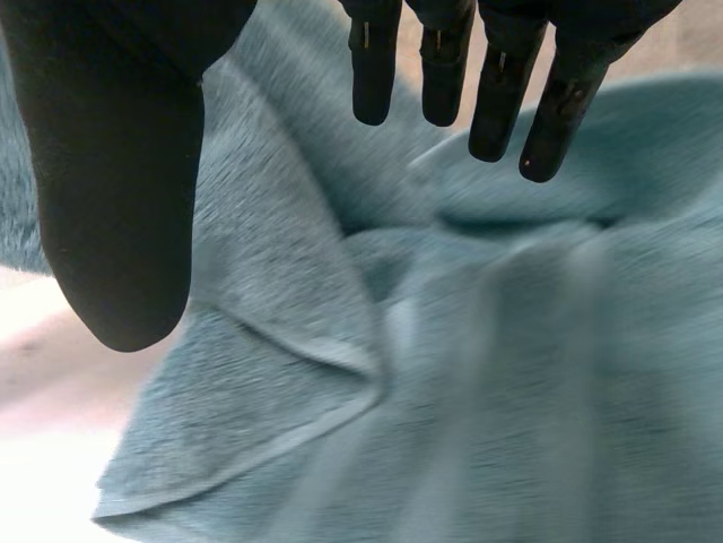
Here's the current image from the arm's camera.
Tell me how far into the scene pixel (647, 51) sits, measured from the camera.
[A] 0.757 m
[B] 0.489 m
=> B
